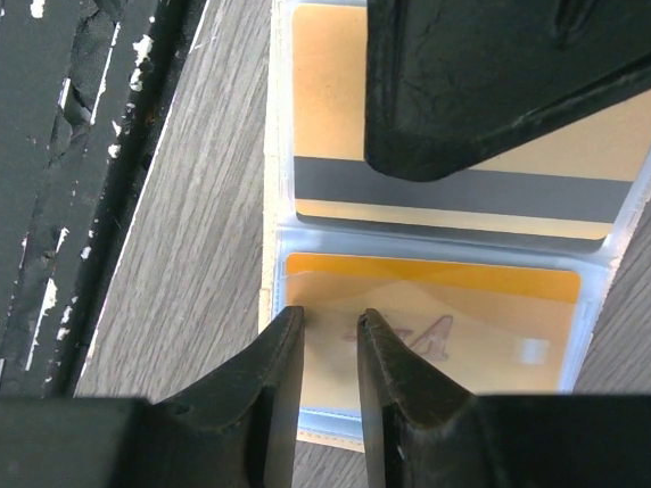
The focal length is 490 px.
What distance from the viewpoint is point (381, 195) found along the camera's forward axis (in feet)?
0.44

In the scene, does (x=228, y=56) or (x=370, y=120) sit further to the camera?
(x=228, y=56)

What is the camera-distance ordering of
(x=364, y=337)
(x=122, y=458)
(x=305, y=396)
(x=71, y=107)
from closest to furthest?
(x=122, y=458)
(x=364, y=337)
(x=71, y=107)
(x=305, y=396)

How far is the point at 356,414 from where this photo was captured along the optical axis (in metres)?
0.17

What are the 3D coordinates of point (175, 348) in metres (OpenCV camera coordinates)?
(-0.051, 0.036, 0.168)

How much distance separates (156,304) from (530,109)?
13.2 centimetres

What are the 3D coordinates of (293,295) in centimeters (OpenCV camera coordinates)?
(-1.0, 1.6, 14.9)

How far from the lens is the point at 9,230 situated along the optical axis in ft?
0.52

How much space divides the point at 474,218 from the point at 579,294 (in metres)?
0.04

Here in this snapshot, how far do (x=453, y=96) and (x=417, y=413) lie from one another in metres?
0.04

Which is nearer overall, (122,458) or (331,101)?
(122,458)

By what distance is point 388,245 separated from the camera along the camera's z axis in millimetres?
141

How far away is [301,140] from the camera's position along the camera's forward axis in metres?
0.13

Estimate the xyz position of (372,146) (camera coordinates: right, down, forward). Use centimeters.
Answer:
(0.8, -1.6, 8.3)

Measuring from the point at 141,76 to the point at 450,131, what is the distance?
0.10 metres

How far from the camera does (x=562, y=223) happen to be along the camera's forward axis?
0.13m

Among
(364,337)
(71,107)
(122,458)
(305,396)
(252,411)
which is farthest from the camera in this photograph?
(305,396)

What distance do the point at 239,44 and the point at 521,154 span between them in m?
0.08

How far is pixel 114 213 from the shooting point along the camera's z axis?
15.4 cm

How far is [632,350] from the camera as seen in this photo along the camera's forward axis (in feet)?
0.50

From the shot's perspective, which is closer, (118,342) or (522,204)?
(522,204)

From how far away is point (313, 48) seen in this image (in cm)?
12.2

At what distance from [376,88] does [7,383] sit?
0.593ft
